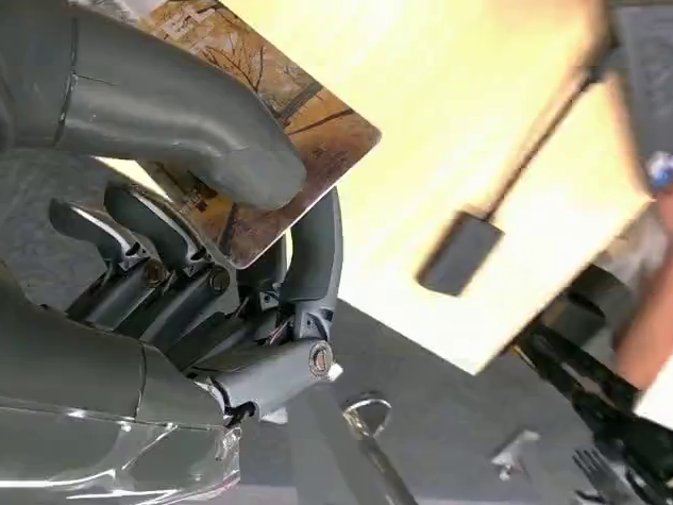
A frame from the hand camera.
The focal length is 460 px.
Camera distance of the spot at x=657, y=302?
a. 44 inches
b. 31 inches
b
Q: distance between the spot at x=653, y=151 and the spot at x=657, y=302?
a. 8 inches
b. 4 inches
c. 17 inches
c
Say the depth of the spot at x=545, y=98.
a. 14 inches
b. 6 inches
c. 9 inches
d. 22 inches
a
Relative to the camera, is the spot at x=384, y=313 nearer than the spot at x=492, y=55?
a. No
b. Yes
a
depth check: the spot at x=650, y=134 vs the spot at x=398, y=131, which is farther
a. the spot at x=650, y=134
b. the spot at x=398, y=131
a
Determine the distance from the spot at x=492, y=55 to the spot at x=545, y=98.
a. 2 inches
b. 3 inches
b
Give the depth of the spot at x=653, y=151 relative to the camera.
a. 83 inches
b. 38 inches
c. 18 inches
d. 8 inches
c
Please estimate how far the spot at x=384, y=313 lies from the spot at x=650, y=134.
a. 21 inches
b. 11 inches
c. 6 inches
b
